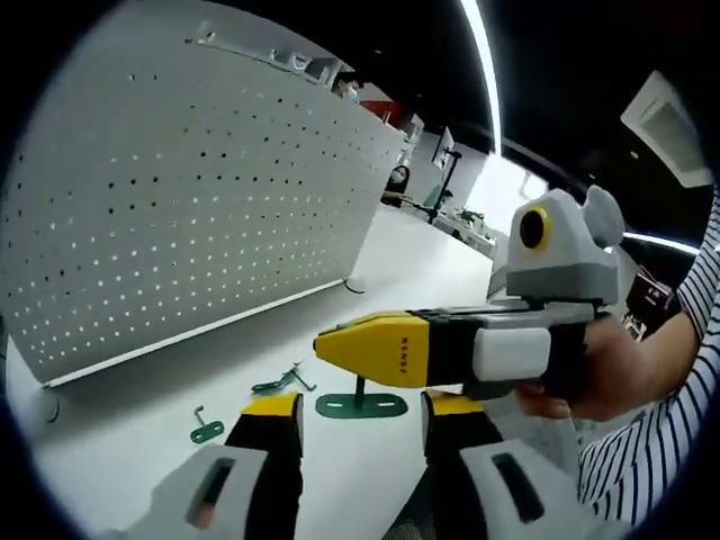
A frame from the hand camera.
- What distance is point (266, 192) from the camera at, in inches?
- 11.0 inches
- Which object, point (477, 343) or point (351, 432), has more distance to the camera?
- point (351, 432)
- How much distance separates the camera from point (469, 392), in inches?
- 3.5 inches
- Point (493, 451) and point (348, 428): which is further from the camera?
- point (348, 428)
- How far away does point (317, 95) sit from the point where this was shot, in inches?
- 9.4 inches
